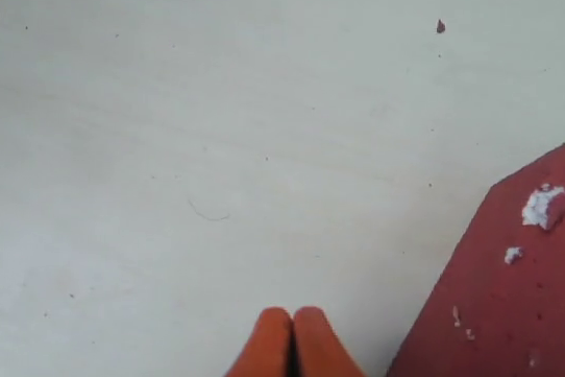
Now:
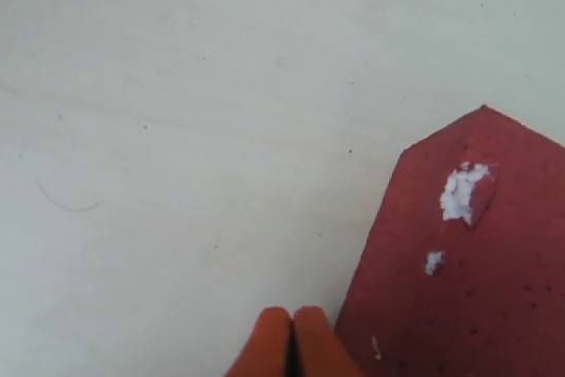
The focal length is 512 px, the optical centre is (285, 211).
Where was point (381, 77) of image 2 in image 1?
[459, 126]
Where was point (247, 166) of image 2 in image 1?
[345, 193]
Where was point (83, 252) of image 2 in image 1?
[216, 252]
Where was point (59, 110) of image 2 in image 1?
[204, 142]
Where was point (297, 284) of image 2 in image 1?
[384, 293]
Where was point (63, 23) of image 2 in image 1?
[210, 78]
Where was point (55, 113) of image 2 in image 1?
[201, 145]
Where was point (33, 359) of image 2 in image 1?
[175, 332]
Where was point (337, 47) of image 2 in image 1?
[422, 101]
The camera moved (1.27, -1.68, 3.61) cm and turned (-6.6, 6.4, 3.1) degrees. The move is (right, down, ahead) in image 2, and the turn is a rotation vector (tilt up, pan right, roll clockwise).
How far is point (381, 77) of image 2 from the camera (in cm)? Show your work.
Same point in image 1: (459, 126)
Lens distortion: small
Corrected for the turn = (459, 126) rotated by (6.6, -6.4, -3.1) degrees = (395, 60)
Shift in y = 60 - 77 = -17 px
Pixels from centre = 60 - 211 = -151 px
Depth = (focal length × move down - pixels from centre × move ahead) / shift = (512 × (-1.68) - (-151) × 3.61) / (-17) = (-860.16 - (-545.11)) / (-17) = -315.05 / (-17) = 18.5 cm
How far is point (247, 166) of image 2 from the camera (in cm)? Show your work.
Same point in image 1: (345, 193)
Lens distortion: small
Corrected for the turn = (345, 193) rotated by (6.6, -6.4, -3.1) degrees = (285, 132)
Shift in x = 285 - 247 = 38 px
Pixels from centre = 285 - 285 = 0 px
Depth = (focal length × move right - pixels from centre × move ahead) / shift = (512 × 1.27 - 0 × 3.61) / 38 = (650.24 - 0) / 38 = 650.24 / 38 = 17.1 cm
